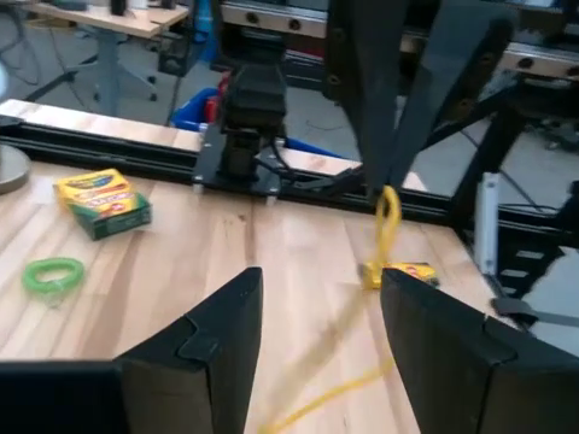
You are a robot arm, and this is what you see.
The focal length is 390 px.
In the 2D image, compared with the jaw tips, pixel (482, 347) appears lower.
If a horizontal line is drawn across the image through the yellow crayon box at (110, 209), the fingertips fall below it.
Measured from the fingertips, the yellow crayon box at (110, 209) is 40.0 cm away.
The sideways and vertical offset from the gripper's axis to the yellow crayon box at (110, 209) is 21.6 cm to the left and 8.4 cm down.
